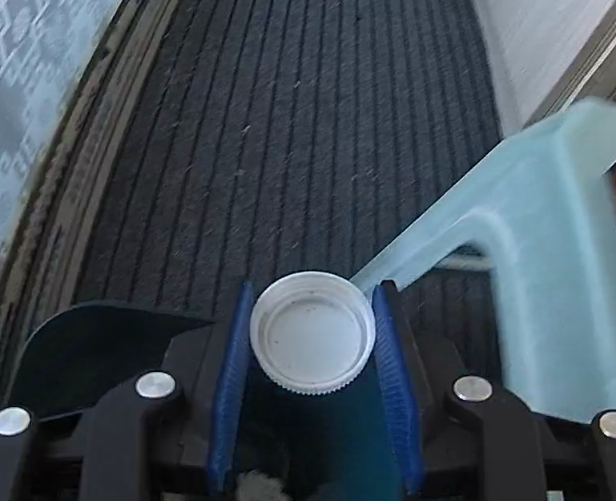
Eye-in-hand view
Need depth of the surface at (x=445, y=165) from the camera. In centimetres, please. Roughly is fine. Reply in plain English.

From the viewpoint of this photo, the surface at (x=445, y=165) is 73 cm away.

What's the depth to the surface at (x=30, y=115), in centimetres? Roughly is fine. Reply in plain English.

From the viewpoint of this photo, the surface at (x=30, y=115) is 40 cm away.

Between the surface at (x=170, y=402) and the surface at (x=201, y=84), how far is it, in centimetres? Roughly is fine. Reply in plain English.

Taking depth into account, the surface at (x=201, y=84) and the surface at (x=170, y=402) are 70 cm apart.

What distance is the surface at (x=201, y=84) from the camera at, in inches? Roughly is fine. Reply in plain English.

The surface at (x=201, y=84) sits 28 in from the camera.

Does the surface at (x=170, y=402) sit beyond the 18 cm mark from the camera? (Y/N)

N

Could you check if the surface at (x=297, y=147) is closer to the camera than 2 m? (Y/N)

Y

